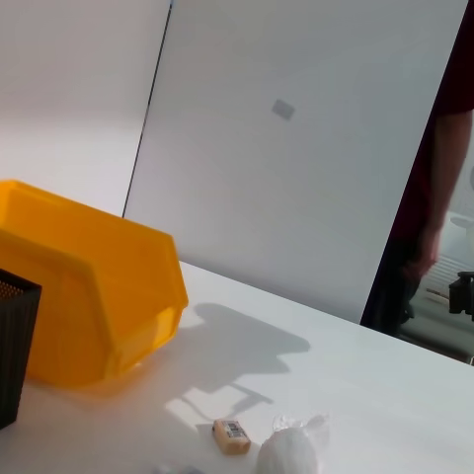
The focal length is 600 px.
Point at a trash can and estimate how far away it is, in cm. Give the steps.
Position in the image: (10, 355)
Edges: (16, 276), (16, 418)
Apparent size = 418 − 276 = 142 px
Physical size ≈ 10.6 cm
Depth = focal length × physical size / apparent size = 600 × 10.6 / 142 = 44.8 cm
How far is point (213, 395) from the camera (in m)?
0.564
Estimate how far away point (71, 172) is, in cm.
75.9
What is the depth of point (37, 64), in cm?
63.1
